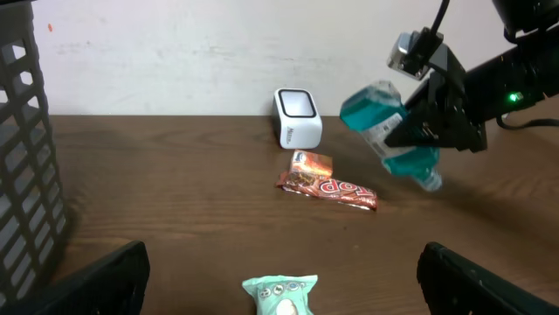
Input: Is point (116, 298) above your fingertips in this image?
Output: No.
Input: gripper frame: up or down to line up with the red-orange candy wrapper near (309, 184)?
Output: Down.
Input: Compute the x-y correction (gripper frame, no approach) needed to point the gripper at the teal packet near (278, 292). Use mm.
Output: Left 3 millimeters; down 190 millimeters.
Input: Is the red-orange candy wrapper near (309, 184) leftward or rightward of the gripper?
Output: Right.
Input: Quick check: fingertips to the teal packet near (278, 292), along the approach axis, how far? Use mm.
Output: 137 millimeters.
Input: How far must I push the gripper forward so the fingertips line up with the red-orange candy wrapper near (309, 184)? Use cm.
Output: 34.3 centimeters.
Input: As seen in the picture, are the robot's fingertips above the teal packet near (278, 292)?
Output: Yes.
